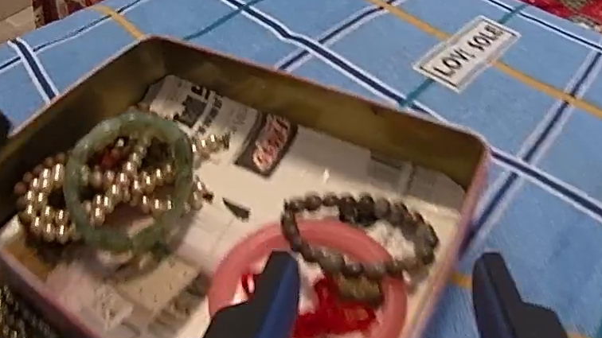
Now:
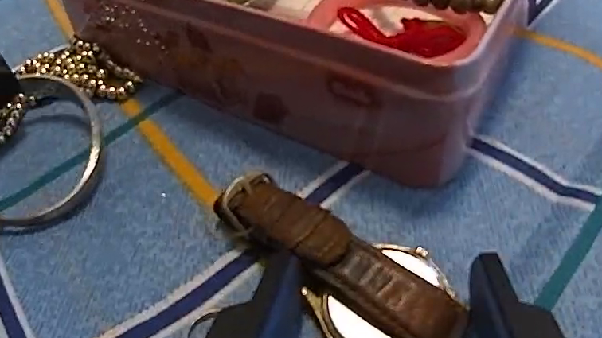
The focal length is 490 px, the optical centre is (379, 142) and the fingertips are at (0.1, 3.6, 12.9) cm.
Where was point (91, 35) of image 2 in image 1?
[3, 275]
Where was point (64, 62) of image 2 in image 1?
out of view
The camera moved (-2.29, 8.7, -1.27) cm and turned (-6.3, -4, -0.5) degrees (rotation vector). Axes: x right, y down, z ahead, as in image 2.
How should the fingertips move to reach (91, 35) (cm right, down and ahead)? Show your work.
Same point in image 1: (3, 275)
Lens distortion: too large to triangulate
Depth ≈ 18.8 cm
Right of the camera ≈ -12.9 cm
Down from the camera ≈ -4.8 cm
From the fingertips = (right, down, depth) - fingertips = (-12.9, -4.8, 18.8) - (0.1, 3.6, 12.9) = (-13.0, -8.4, 5.9) cm
Is that point where the fingertips would close? no
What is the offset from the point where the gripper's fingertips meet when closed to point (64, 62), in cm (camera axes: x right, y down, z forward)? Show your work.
Same point in image 1: out of view, so can't triangulate
Depth ≈ 17.9 cm
Right of the camera ≈ -13.7 cm
Down from the camera ≈ -3.5 cm
From the fingertips = (right, down, depth) - fingertips = (-13.7, -3.5, 17.9) - (0.1, 3.6, 12.9) = (-13.8, -7.1, 5.0) cm
Is that point where the fingertips would close? no
